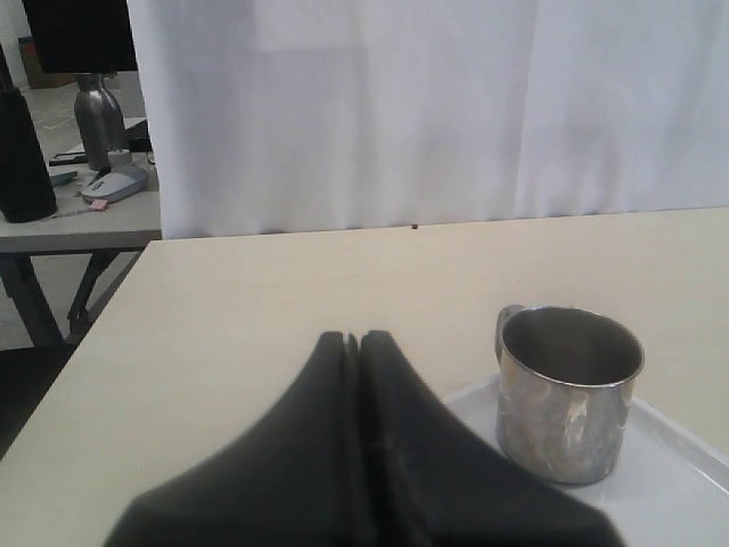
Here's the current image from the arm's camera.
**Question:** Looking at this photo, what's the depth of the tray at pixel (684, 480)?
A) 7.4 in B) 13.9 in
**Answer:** B)

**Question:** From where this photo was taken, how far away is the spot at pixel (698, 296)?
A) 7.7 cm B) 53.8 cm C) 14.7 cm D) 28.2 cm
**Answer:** B)

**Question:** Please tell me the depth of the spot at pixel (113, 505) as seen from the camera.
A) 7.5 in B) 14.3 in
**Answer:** B)

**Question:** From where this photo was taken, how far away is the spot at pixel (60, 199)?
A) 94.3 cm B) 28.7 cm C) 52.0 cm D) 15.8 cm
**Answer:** A)

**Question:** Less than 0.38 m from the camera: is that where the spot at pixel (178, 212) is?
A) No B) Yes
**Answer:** A)

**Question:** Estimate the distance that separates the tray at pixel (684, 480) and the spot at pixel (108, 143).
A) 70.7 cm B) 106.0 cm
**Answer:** B)

